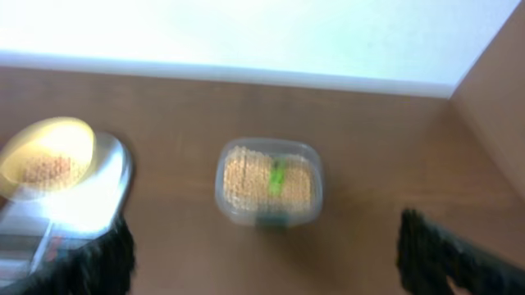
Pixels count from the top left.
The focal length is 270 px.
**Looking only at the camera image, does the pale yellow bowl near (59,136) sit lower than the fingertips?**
no

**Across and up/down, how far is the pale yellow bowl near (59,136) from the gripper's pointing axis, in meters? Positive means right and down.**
[-0.315, 0.086]

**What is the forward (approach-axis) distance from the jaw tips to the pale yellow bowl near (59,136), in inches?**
12.0

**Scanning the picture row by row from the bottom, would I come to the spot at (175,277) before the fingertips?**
yes

